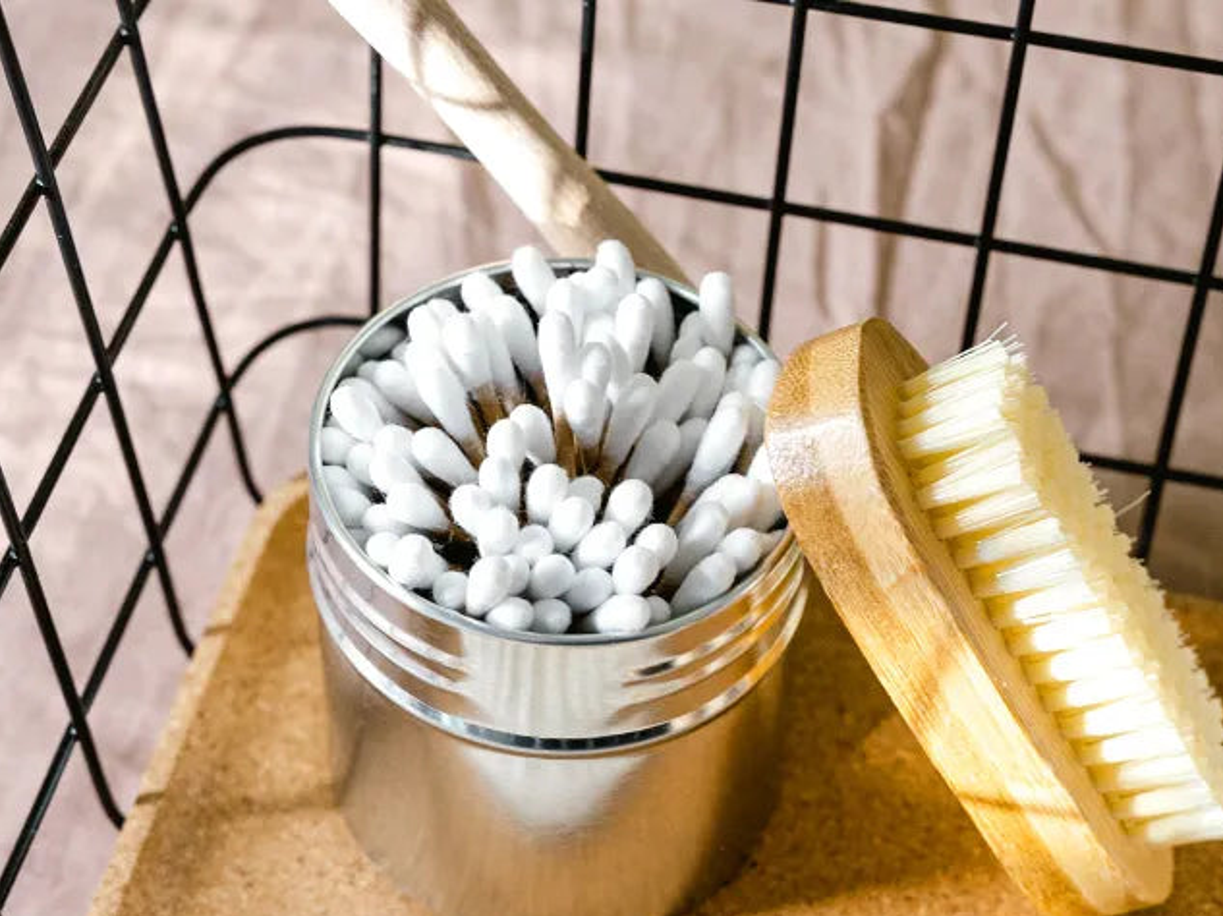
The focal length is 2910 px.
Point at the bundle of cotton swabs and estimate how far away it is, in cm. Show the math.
Location: (559, 447)
Endpoints: (319, 447), (764, 451)
Size in the image = √((764 − 319)² + (451 − 447)²) = 445 px
True size ≈ 6.4 cm
Distance = focal length × true size / size in the image = 2910 × 6.4 / 445 = 41.9 cm
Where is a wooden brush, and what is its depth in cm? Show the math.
Location: (1005, 615)
Endpoints: (831, 337), (1167, 893)
Size in the image = √((1167 − 831)² + (893 − 337)²) = 650 px
True size ≈ 9.3 cm
Distance = focal length × true size / size in the image = 2910 × 9.3 / 650 = 41.6 cm
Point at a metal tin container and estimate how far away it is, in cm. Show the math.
Location: (545, 731)
Endpoints: (319, 609), (754, 835)
Size in the image = √((754 − 319)² + (835 − 609)²) = 490 px
True size ≈ 7.2 cm
Distance = focal length × true size / size in the image = 2910 × 7.2 / 490 = 42.8 cm
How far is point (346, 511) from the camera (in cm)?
41.7
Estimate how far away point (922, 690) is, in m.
0.416
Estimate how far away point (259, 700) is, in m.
0.491
